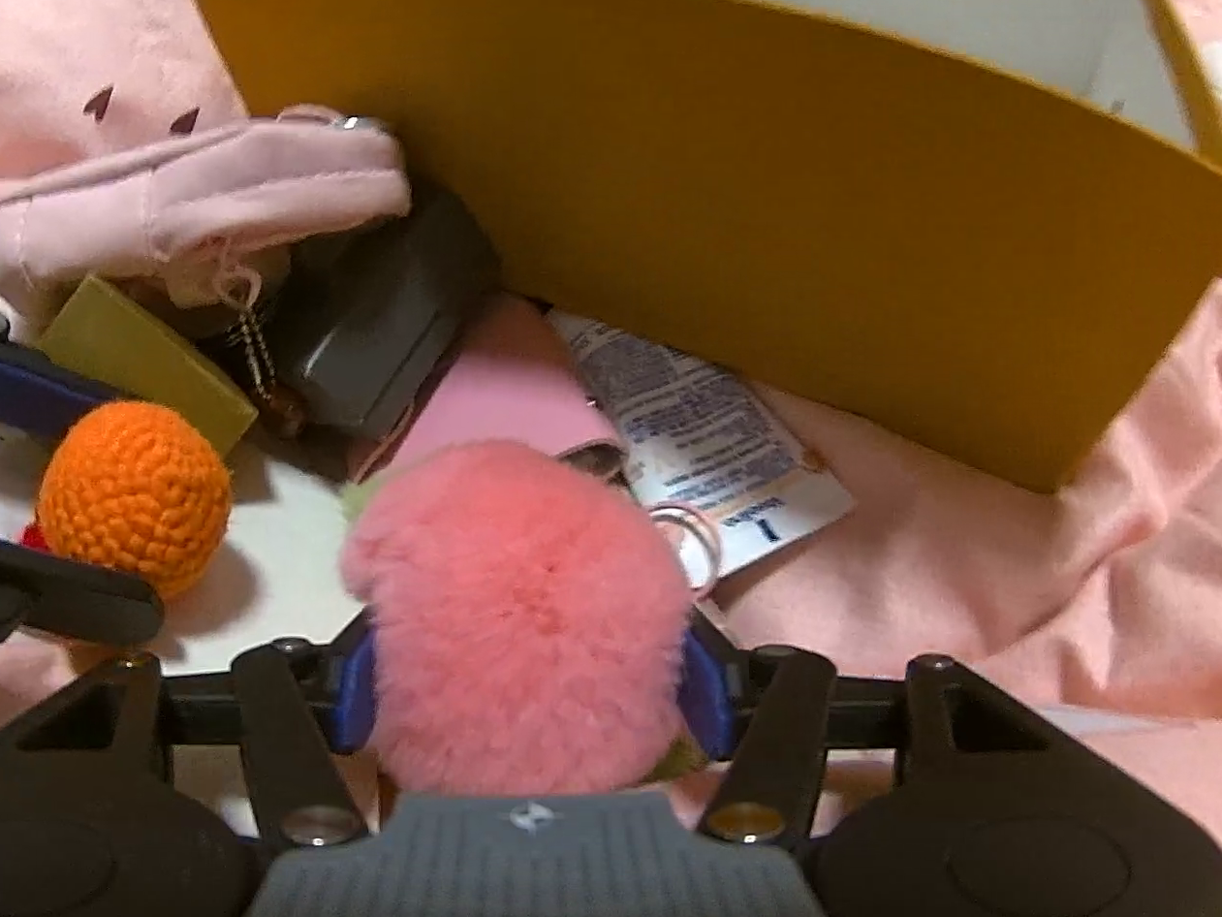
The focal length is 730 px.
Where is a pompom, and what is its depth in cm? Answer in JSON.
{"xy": [519, 615], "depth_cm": 11.1}
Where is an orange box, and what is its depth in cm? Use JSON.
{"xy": [742, 198], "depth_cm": 15.8}
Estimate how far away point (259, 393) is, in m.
0.193
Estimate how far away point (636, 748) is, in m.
0.111
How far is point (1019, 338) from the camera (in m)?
0.141
